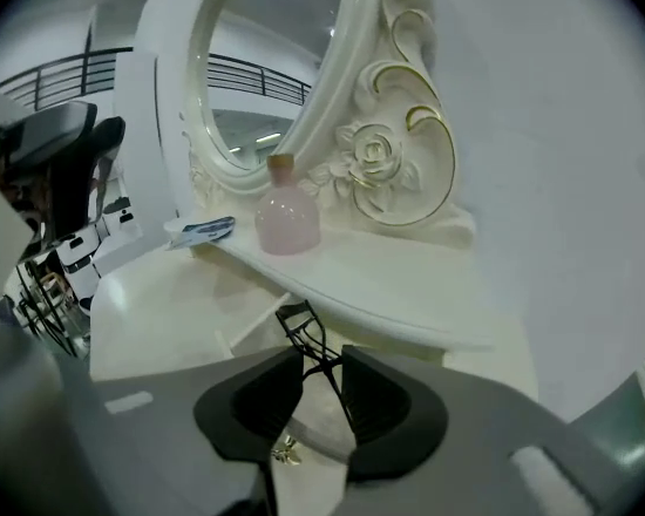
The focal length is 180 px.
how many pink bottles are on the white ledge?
just one
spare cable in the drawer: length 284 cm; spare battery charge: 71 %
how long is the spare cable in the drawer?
The spare cable is 284 cm long.
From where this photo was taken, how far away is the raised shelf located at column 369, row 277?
About 5.9 in.
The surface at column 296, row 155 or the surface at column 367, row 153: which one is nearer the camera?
The surface at column 367, row 153.
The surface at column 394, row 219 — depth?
About 7.7 in.
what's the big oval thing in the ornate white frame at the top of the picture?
It's a mirror.
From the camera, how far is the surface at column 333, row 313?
About 4.9 in.
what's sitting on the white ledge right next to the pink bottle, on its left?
a flat blue and white item
